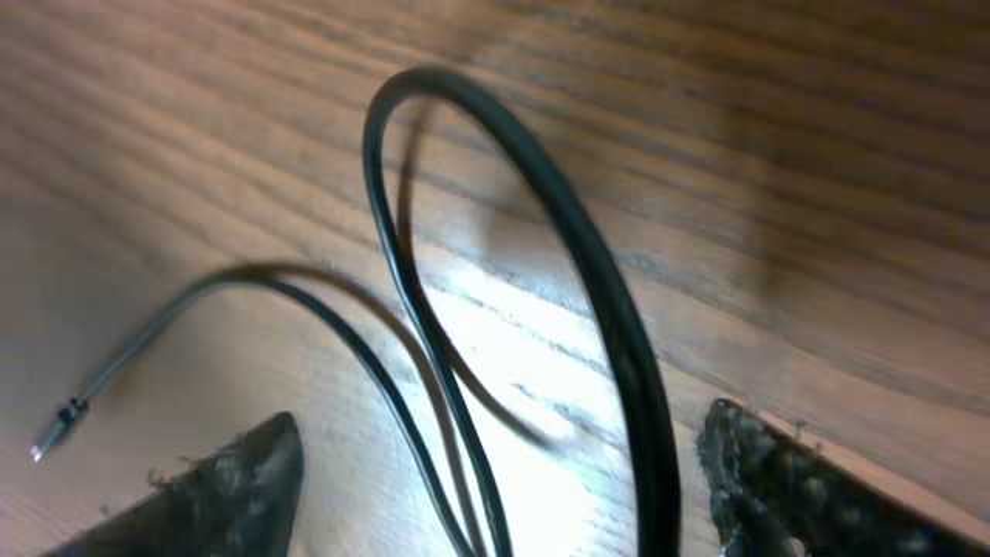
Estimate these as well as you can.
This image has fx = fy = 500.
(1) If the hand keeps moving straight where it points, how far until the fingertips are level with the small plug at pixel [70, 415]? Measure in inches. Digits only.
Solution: 4.0
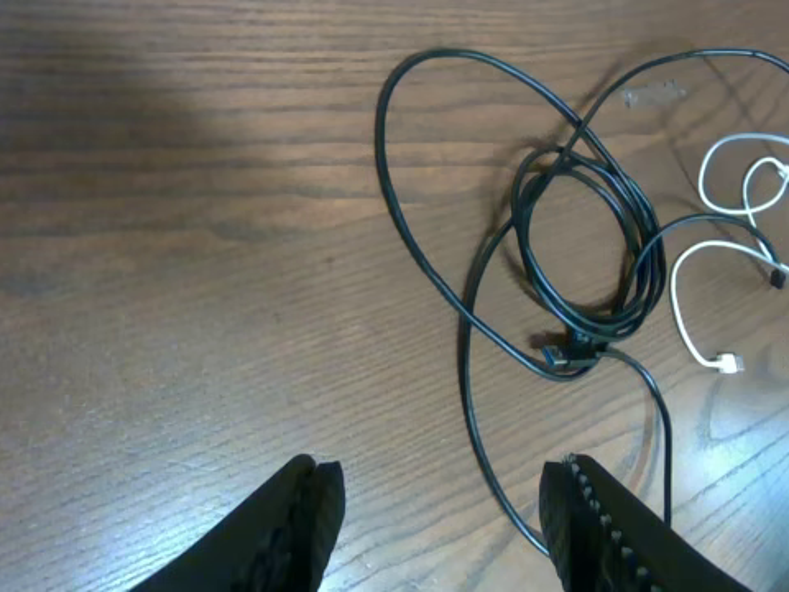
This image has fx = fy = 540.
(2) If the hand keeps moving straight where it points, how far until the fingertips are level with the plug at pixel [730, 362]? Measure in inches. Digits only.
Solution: 11.2
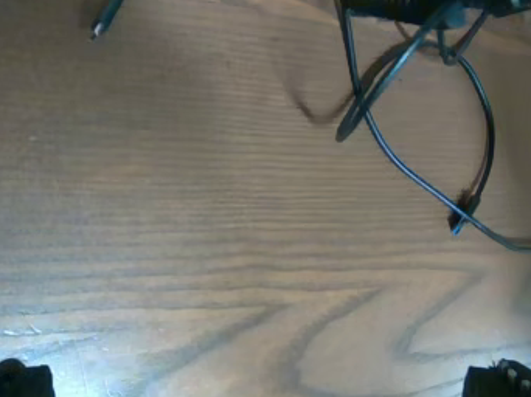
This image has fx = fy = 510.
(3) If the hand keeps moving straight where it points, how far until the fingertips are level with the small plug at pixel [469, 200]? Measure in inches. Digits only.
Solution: 11.7
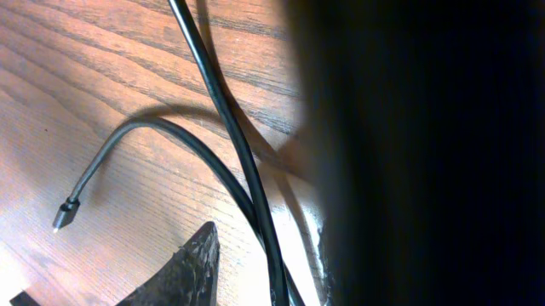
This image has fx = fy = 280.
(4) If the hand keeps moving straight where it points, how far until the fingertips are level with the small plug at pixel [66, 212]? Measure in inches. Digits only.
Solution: 3.5
